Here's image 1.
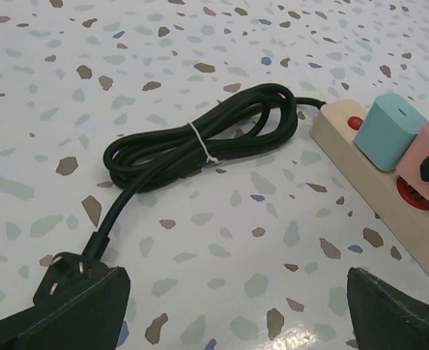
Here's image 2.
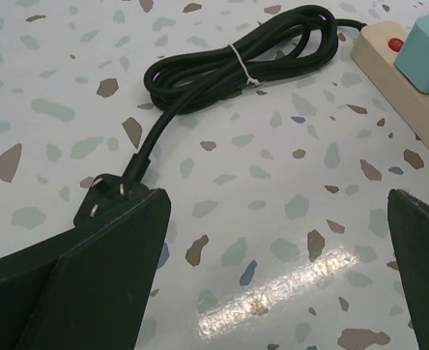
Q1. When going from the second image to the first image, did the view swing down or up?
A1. up

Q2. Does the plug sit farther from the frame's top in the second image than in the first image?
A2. no

